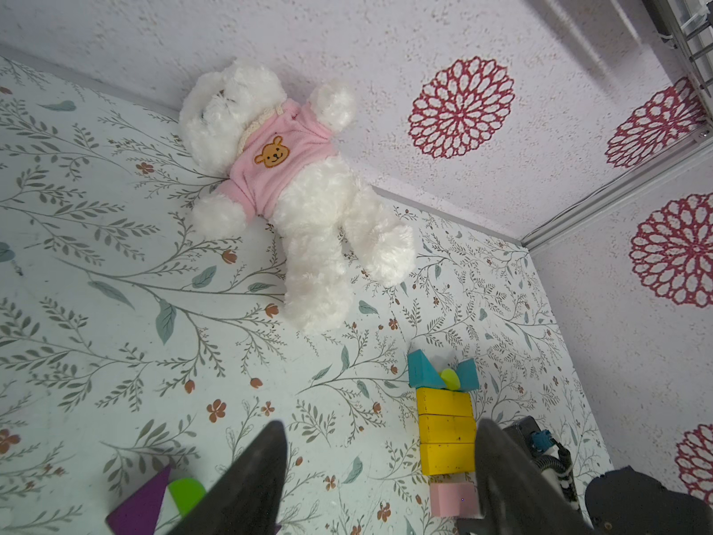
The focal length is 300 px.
Laterally, the purple triangle at (x=134, y=517) lies away from the gripper tips by 16.9 cm left.
For pointing at the purple triangle at (x=134, y=517), the required shift in the wrist image is down.
